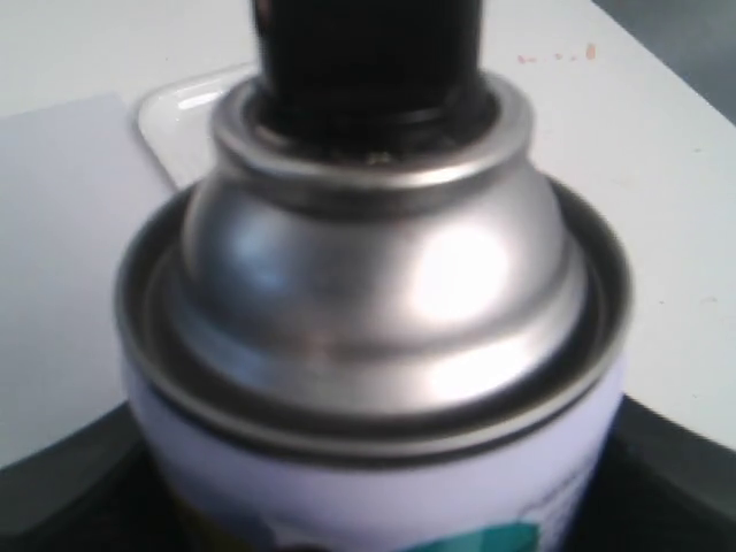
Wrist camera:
1. camera to the surface at (728, 383) distance pls
33.5 cm
2. What is the depth value of the surface at (369, 262)?
6.9 cm
3. What is the depth value of the surface at (702, 68)?
60.4 cm
4. If I'm looking through this camera, how far away is the surface at (77, 31)?
37.5 cm
5. What is the distance between the camera and the surface at (269, 246)?
7.1 cm
6. is the camera less than 18 cm away from the surface at (127, 86)
no
7. how far away is the surface at (327, 299) from the camera in this shot
6.9 cm
